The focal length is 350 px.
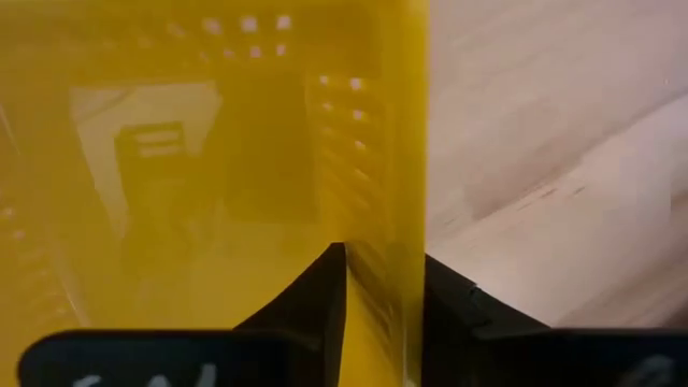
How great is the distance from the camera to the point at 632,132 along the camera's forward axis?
0.197m

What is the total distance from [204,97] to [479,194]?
13.3 cm

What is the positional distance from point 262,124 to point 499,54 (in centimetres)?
10.5

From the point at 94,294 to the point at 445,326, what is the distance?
12.5 centimetres

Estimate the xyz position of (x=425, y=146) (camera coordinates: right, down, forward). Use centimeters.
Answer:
(3.5, -2.1, 15.0)

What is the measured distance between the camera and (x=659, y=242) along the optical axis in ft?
0.808

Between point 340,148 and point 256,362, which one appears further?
point 340,148

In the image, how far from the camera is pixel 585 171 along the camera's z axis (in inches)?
7.68

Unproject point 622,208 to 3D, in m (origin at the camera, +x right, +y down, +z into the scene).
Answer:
(0.178, 0.008, 0.219)

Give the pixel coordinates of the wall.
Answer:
[392,161]

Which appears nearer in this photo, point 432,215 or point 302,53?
point 302,53

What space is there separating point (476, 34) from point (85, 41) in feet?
0.452

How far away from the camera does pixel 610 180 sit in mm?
205

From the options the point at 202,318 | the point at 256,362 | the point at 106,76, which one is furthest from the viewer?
the point at 202,318

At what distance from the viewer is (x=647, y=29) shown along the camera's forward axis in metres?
0.172

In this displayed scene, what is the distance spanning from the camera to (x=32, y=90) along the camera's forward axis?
0.100m

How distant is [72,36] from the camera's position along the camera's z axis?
0.098m

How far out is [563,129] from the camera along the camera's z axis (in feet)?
0.584
